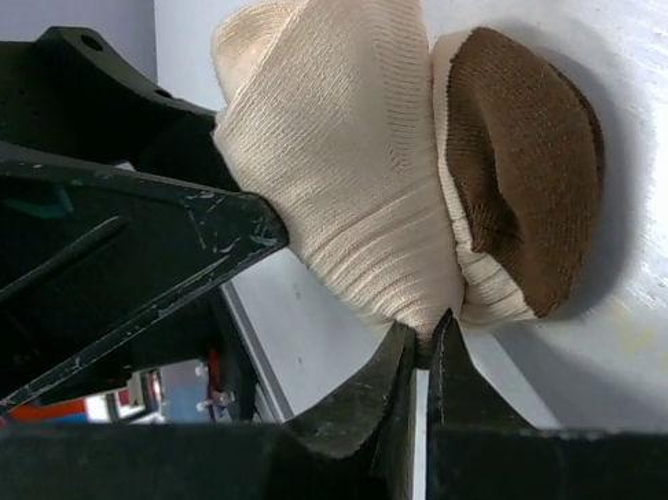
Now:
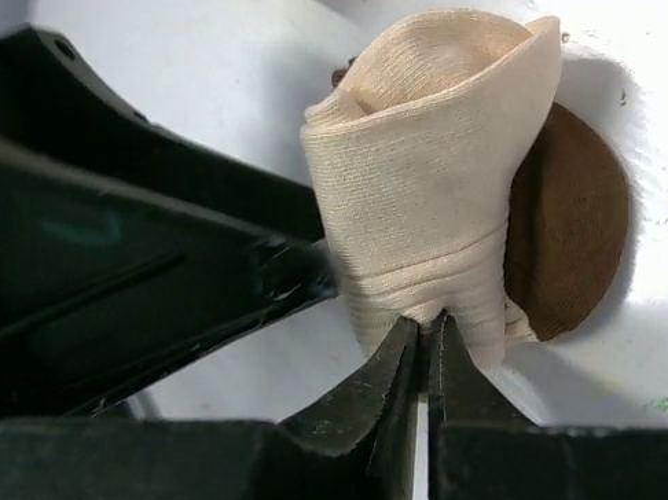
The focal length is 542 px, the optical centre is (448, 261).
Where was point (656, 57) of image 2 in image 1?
out of view
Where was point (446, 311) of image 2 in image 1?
moved
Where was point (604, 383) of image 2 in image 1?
[634, 339]
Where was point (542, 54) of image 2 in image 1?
moved
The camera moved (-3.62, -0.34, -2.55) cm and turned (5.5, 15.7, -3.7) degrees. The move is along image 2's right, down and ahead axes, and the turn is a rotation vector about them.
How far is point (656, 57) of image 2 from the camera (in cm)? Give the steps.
In image 1: out of view, so can't triangulate
Estimated depth ≈ 13.5 cm
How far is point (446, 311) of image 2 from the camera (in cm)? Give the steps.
In image 1: it moved, so can't triangulate
Estimated depth ≈ 14.1 cm
